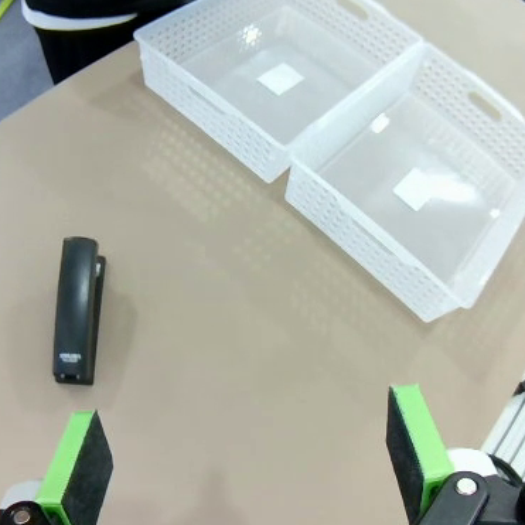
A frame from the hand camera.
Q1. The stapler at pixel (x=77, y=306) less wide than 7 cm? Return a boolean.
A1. True

